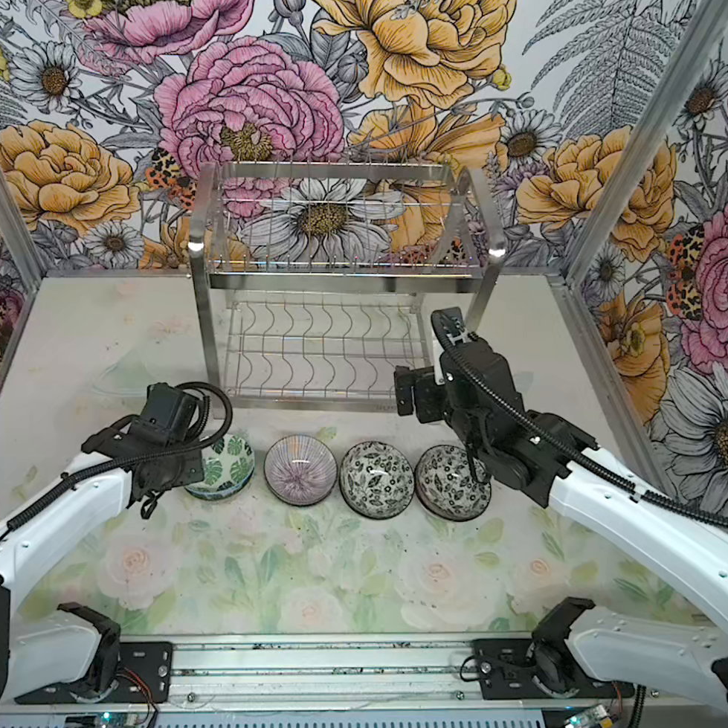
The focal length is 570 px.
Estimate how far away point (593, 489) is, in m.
0.509
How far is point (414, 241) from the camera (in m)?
1.217
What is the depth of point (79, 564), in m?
0.835
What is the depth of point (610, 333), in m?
1.163
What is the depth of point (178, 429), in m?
0.701
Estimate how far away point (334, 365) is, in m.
1.031
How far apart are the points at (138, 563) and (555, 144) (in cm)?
101.6
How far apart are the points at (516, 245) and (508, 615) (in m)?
0.755
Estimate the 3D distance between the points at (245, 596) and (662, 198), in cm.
97.2
